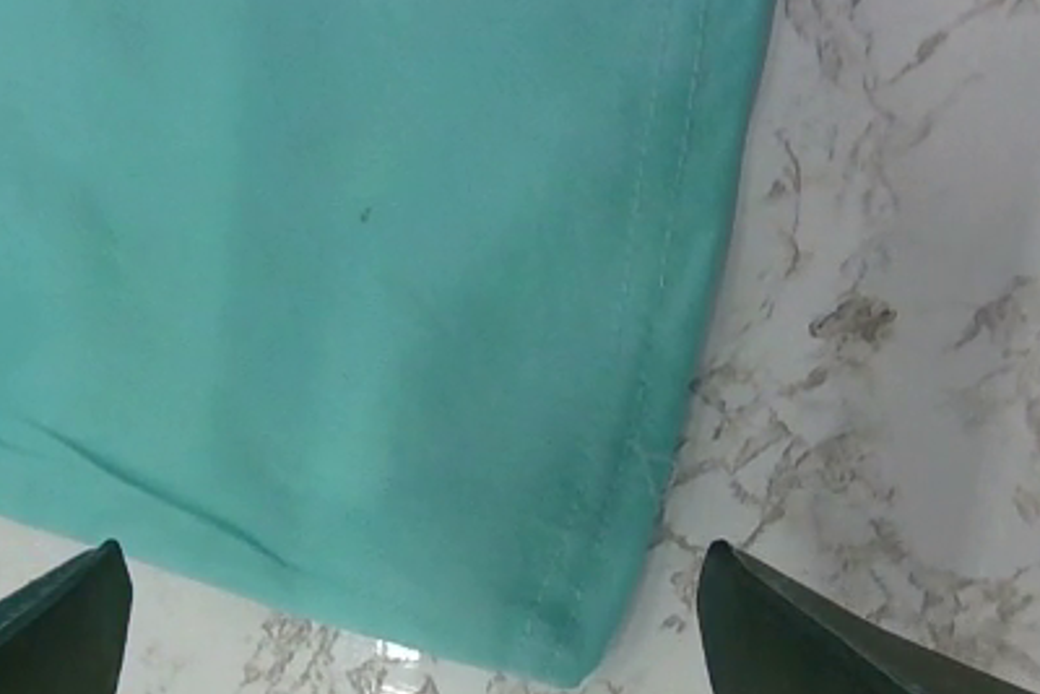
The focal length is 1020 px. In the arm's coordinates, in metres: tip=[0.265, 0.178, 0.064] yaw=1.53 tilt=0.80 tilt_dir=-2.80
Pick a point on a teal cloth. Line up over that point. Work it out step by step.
Teal cloth: at (224, 191)
Going straight down, the gripper lands at: (507, 507)
Error right in the picture ≈ -0.061 m
Error up in the picture ≈ 0.062 m
Picture right, in the arm's axes = (cos(yaw), sin(yaw)) = (cos(1.53), sin(1.53)) = (0.041, 0.999)
Picture up, in the arm's axes = (-sin(yaw), cos(yaw)) = (-0.999, 0.041)
Move = error right × picture right + error up × picture up = -0.061 × (0.041, 0.999) + 0.062 × (-0.999, 0.041) = (-0.064, -0.058) m
Goal = tip + move = (0.265, 0.178) + (-0.064, -0.058) = (0.201, 0.120) m
Distance to move = √((-0.064)² + (-0.058)²) = 0.086 m
Lined up to begin with (within 0.02 m)? 0.086 ≥ 0.02, so no
